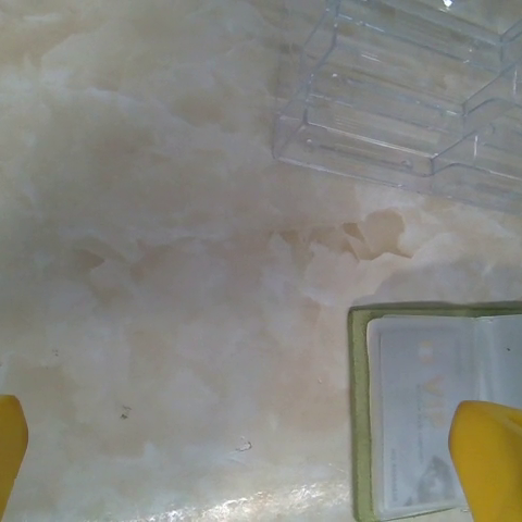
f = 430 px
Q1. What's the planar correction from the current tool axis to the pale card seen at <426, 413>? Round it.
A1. Right 10 cm, down 9 cm.

